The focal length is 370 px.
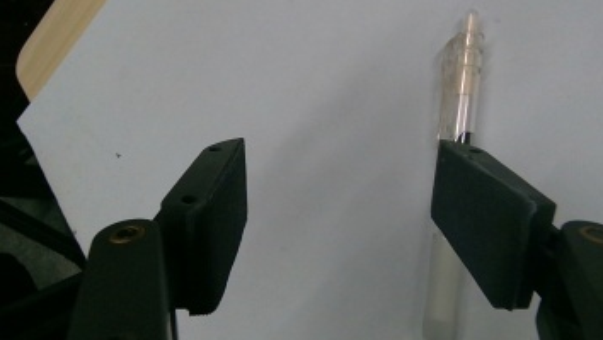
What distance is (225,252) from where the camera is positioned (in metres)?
0.088

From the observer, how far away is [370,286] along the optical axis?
163 mm

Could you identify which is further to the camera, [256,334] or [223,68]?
[223,68]

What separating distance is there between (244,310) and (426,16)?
169 millimetres

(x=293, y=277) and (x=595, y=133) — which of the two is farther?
(x=293, y=277)

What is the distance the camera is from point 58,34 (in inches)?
12.91

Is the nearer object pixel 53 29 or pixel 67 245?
pixel 53 29

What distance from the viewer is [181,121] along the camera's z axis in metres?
0.226

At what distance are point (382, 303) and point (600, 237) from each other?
0.104 meters

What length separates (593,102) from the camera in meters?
0.136

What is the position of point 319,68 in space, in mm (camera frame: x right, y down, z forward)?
(9, -52, 190)

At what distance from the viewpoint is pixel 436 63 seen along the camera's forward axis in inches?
6.47

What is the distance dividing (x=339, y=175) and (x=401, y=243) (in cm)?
4.2

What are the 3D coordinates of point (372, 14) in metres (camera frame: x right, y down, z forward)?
(0.035, -0.078, 0.181)

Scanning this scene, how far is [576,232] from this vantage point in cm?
6.9

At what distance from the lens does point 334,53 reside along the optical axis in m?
0.188
